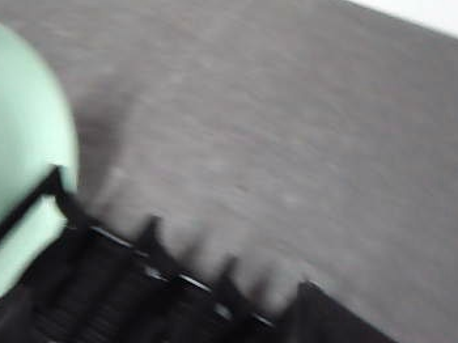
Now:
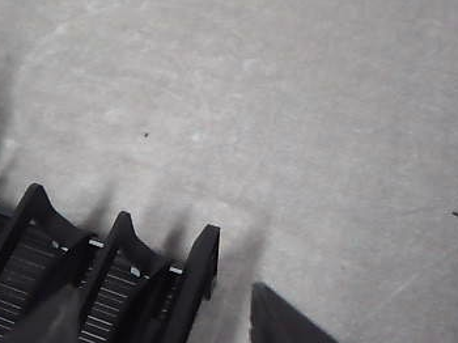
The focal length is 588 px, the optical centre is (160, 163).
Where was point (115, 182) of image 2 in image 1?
[210, 227]
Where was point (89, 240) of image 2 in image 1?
[182, 275]
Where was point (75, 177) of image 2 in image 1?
[174, 215]
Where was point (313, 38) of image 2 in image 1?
[411, 128]
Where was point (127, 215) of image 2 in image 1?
[233, 259]
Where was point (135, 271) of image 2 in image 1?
[221, 313]
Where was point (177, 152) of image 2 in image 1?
[270, 210]
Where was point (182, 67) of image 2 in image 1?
[284, 132]
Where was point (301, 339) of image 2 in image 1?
on the gripper
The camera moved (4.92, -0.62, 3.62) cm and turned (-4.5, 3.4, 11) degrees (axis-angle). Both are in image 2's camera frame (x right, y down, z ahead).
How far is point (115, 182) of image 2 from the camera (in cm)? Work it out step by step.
In image 1: (210, 227)
Lens distortion: small
With the camera's turn undone = (210, 227) rotated by (4.5, -3.4, -11) degrees = (182, 173)
Parallax in x = 182 − 115 = 67 px
Pixels from centre = 182 − 160 = 22 px
Depth = (focal length × move right − pixels from centre × move ahead) ÷ parallax = (588 × 4.92 − 22 × 3.62) ÷ 67 = (2892.96 − 79.64) ÷ 67 = 2813.32 ÷ 67 = 42.0 cm
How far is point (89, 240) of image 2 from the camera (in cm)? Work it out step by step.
In image 1: (182, 275)
Lens distortion: small
With the camera's turn undone = (182, 275) rotated by (4.5, -3.4, -11) degrees = (164, 225)
Parallax in x = 164 − 89 = 75 px
Pixels from centre = 164 − 160 = 4 px
Depth = (focal length × move right − pixels from centre × move ahead) ÷ parallax = (588 × 4.92 − 4 × 3.62) ÷ 75 = (2892.96 − 14.48) ÷ 75 = 2878.48 ÷ 75 = 38.4 cm
